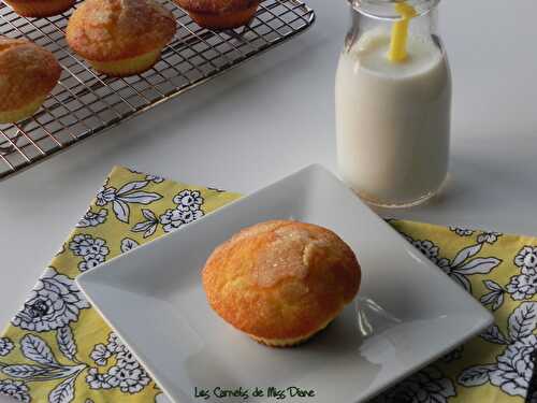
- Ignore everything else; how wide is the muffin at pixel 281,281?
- 0.074 m
